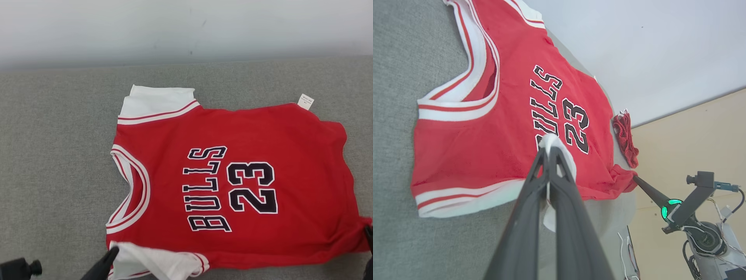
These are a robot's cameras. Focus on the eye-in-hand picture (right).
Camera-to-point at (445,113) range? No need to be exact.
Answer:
~0.18 metres
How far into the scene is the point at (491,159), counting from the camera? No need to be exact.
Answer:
~0.20 metres
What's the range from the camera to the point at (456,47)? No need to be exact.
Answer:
~0.23 metres
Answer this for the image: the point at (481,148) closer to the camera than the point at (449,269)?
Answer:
no
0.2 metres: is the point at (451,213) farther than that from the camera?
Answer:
no
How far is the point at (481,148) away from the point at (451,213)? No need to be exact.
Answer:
~0.07 metres
